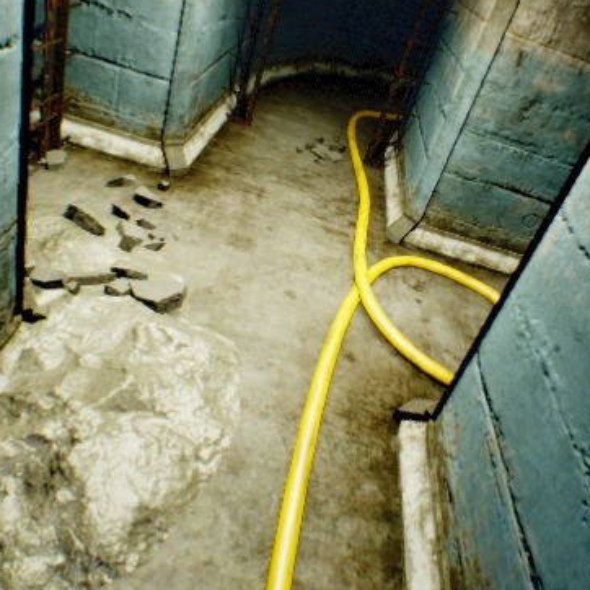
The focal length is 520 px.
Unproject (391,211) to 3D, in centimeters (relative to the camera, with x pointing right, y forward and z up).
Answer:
(77, 399, 67)

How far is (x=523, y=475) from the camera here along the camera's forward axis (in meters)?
1.49

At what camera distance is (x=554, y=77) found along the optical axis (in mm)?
2968

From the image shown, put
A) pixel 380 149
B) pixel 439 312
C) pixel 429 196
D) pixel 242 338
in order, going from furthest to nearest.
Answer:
1. pixel 380 149
2. pixel 429 196
3. pixel 439 312
4. pixel 242 338

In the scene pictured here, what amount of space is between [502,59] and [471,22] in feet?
1.82

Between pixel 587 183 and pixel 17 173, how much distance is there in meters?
1.82

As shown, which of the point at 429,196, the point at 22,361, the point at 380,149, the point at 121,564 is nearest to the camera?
the point at 121,564

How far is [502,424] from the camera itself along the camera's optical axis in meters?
1.67

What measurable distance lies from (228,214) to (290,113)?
2319 millimetres

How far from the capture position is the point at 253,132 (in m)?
4.63

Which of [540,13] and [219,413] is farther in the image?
[540,13]

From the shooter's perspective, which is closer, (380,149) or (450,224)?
(450,224)

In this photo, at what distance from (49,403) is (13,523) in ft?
1.37

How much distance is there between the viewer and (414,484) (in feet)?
7.04

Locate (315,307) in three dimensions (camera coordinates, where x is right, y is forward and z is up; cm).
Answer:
(13, 297, -5)

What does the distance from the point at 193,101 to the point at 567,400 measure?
125 inches

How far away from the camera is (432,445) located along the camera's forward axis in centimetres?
220

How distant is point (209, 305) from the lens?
277cm

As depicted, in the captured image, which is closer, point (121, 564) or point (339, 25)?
point (121, 564)

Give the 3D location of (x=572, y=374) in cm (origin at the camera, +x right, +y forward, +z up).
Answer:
(74, 135, -21)

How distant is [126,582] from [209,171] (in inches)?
107

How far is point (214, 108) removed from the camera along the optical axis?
4382mm

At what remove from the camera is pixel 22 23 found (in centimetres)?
150
